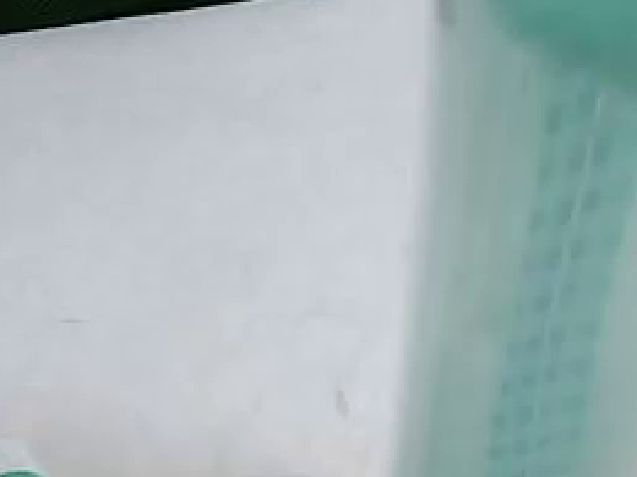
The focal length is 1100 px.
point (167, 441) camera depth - 29.4 cm.
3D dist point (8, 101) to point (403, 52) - 15.1 cm.
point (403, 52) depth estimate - 43.0 cm.
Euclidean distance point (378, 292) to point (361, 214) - 3.8 cm.
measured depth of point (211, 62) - 44.1 cm.
